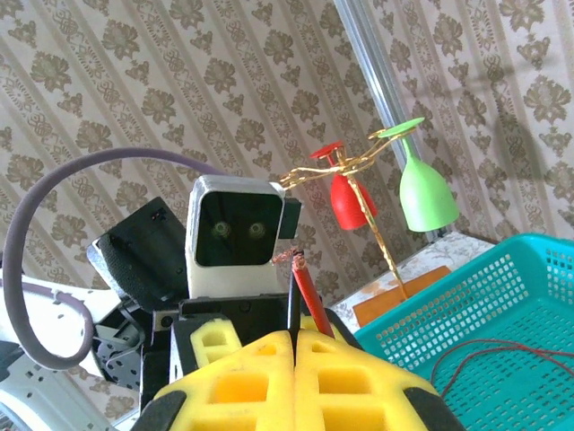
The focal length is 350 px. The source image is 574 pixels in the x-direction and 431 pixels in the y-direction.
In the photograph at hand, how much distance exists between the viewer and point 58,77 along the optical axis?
653mm

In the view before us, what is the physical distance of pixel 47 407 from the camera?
1.341 ft

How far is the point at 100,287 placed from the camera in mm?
749

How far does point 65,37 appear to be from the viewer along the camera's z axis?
64.4 centimetres

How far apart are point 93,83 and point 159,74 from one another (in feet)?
0.405

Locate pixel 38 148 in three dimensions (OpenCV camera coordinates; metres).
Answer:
(-0.484, -0.128, 0.666)

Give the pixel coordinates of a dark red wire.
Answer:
[513,347]

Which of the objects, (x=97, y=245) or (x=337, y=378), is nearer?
(x=337, y=378)

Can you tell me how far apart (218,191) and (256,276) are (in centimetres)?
5.4

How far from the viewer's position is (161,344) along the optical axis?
6.78 inches

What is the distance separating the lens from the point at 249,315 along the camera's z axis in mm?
179

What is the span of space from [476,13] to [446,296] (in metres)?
0.431

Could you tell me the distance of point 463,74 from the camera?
1.979 ft

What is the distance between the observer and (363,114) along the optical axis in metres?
0.823

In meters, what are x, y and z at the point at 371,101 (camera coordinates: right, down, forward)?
(0.193, -0.268, 0.822)

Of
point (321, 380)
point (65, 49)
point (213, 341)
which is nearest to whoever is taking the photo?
point (321, 380)

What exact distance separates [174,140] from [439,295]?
57.9 centimetres

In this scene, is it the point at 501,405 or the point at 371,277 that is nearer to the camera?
the point at 501,405
